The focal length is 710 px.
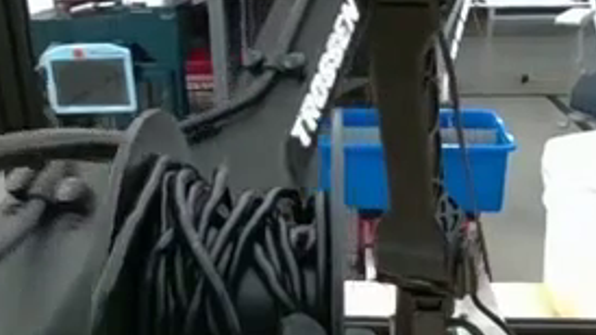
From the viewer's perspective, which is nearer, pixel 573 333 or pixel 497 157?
pixel 573 333

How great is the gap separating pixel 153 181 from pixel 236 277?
0.023 metres

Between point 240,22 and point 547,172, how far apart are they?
4.048 feet

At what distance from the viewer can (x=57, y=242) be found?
22.7 centimetres

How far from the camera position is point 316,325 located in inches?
4.10

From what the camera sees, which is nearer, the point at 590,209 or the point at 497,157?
the point at 590,209

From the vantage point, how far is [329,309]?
111 millimetres

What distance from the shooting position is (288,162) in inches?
13.33

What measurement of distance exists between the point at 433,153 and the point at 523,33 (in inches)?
194.20

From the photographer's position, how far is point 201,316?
0.120 metres

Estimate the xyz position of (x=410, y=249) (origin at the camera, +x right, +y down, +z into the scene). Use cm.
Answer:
(9.7, 7.3, 61.6)

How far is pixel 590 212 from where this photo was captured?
170.5 centimetres

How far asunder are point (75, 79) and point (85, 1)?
265 millimetres

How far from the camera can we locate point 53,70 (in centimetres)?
234.1

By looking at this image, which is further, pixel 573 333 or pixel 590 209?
pixel 590 209

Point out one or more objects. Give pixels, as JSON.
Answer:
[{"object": "cord", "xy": [201, 286]}]

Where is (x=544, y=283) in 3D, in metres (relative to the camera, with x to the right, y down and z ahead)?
(0.283, 0.135, 0.811)

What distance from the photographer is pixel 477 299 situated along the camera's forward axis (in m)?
0.677
